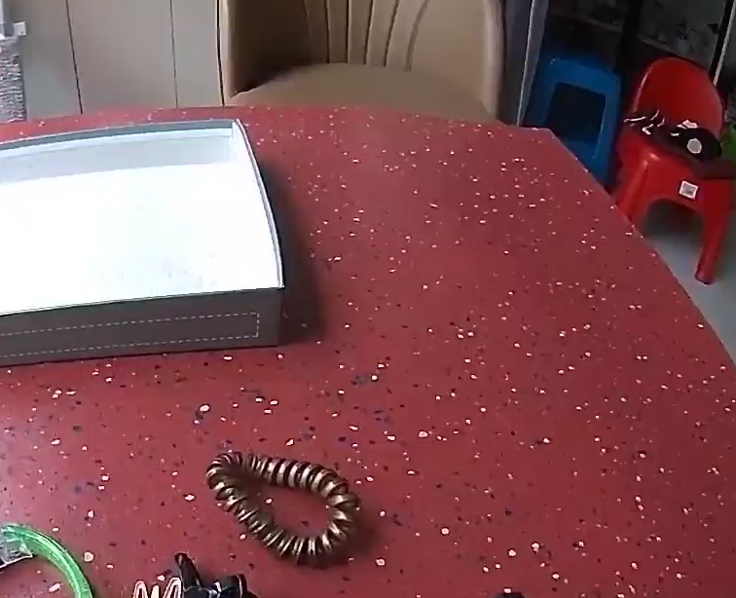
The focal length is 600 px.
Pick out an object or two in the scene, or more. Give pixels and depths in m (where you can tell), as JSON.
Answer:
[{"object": "bronze coil tie", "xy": [286, 510]}, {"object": "beige chair", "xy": [359, 9], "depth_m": 1.101}, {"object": "red table", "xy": [481, 369], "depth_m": 0.304}]

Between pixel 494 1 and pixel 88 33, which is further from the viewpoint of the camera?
pixel 88 33

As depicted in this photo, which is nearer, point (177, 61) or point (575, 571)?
point (575, 571)

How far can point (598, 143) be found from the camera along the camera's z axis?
1767mm

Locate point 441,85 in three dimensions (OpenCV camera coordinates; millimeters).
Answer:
(156, -412, 1104)

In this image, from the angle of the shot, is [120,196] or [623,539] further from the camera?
[120,196]

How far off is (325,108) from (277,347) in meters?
0.347

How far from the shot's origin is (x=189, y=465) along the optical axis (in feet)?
0.749

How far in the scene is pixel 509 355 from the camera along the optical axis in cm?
31.8

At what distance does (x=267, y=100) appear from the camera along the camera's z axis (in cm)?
90.1

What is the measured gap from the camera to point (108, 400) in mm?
248

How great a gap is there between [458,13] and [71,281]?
96.6 centimetres

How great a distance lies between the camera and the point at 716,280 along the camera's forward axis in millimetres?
1659

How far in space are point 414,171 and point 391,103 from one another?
0.539m

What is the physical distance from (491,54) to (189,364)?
929 millimetres

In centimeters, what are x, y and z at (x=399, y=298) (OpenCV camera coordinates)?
(1.8, -0.1, 33.9)

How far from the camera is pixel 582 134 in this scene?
1803mm

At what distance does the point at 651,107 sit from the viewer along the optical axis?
1.694 meters
